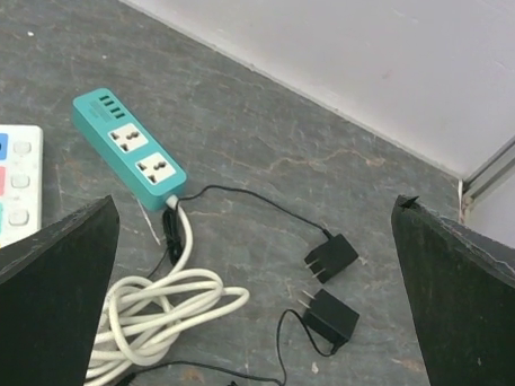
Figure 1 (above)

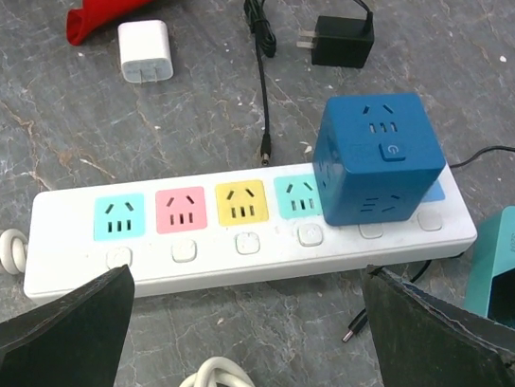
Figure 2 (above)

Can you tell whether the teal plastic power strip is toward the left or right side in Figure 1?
left
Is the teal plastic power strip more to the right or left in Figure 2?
right
